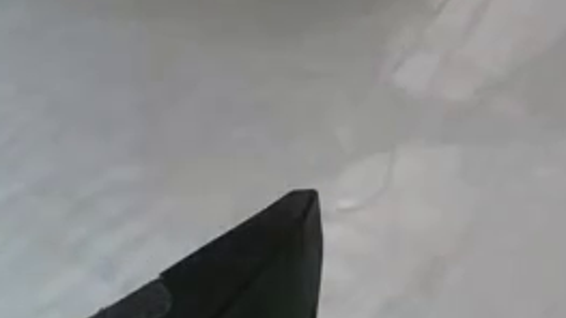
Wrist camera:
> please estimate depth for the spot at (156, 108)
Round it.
9 inches
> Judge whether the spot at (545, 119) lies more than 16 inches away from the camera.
no
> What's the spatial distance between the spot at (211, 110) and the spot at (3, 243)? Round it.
3 inches
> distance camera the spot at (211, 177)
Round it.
8 inches
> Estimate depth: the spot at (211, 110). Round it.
9 inches
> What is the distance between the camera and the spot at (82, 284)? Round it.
7 inches
